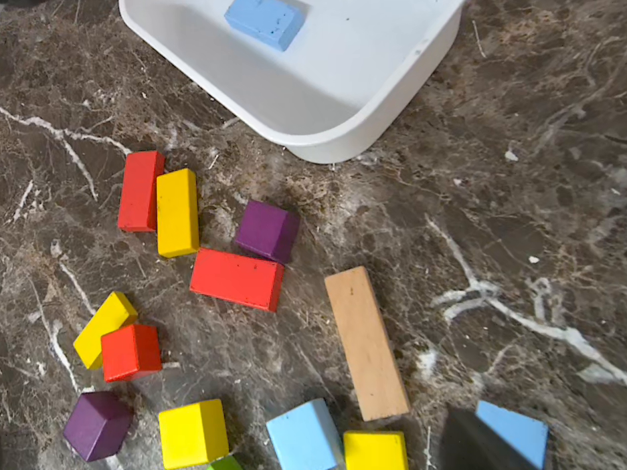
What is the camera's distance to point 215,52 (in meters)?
0.360

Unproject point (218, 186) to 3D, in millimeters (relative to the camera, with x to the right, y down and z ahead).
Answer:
(-74, -35, 336)

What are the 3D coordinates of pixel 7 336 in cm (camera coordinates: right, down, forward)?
(-26.8, 8.5, 36.0)

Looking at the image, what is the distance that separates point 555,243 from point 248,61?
233 millimetres

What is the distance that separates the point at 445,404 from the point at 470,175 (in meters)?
0.122

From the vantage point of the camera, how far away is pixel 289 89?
1.095 ft

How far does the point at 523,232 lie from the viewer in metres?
0.281

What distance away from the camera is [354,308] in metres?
0.280

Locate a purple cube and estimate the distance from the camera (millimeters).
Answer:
[266, 230], 288 millimeters

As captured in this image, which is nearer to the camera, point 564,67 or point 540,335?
point 540,335

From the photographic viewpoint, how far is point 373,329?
0.275 metres

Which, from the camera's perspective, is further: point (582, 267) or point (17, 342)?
point (17, 342)

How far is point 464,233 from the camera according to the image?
28.8cm

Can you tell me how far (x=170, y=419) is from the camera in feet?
0.908

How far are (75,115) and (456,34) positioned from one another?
1.093 ft

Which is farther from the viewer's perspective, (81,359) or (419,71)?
(81,359)

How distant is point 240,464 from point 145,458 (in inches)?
2.77

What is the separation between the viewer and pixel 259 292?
0.295 m
